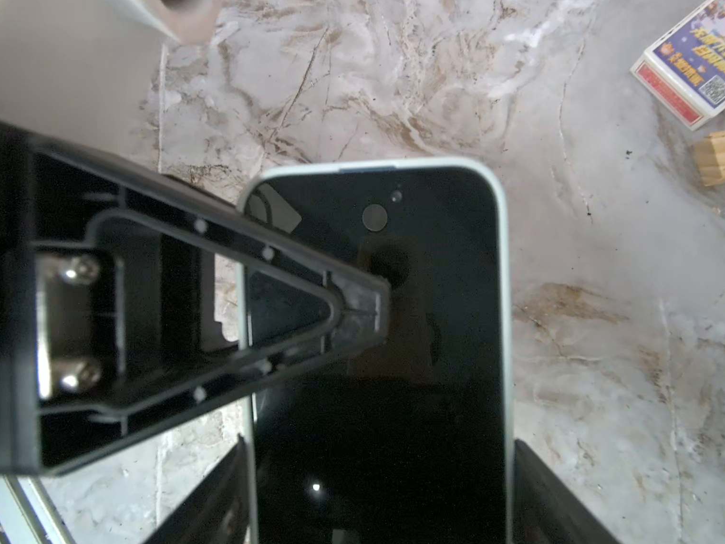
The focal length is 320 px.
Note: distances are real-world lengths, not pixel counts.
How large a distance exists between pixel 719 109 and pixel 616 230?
8.9 centimetres

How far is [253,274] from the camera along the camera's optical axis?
0.09 meters

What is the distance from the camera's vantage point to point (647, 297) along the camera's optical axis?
0.661ft

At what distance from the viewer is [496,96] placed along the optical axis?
24.1cm

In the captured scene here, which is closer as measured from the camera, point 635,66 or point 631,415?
point 631,415

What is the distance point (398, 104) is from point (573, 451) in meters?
0.26

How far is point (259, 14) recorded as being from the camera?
0.29 metres

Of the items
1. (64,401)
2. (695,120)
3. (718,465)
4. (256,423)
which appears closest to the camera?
(64,401)

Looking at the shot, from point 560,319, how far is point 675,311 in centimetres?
7.1

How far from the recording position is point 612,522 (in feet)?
0.62

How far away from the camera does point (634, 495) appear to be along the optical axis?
18.9 cm

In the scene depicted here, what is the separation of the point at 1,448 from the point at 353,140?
0.791ft

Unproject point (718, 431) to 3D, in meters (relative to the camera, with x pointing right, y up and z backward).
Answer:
(0.219, -0.091, -0.184)

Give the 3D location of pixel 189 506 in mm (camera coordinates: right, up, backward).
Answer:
(-36, -47, -70)

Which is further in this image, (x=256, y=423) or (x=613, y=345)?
(x=613, y=345)

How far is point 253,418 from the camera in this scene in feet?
0.30

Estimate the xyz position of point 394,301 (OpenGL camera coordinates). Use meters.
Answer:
(0.009, -0.008, -0.088)

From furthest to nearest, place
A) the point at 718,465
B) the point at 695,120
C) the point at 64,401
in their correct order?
the point at 695,120 → the point at 718,465 → the point at 64,401

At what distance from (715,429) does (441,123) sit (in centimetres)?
26.0

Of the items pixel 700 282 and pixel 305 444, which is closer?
pixel 305 444

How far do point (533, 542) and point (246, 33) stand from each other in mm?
370

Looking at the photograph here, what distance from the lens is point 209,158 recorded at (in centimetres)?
28.4

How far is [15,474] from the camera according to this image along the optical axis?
69 mm
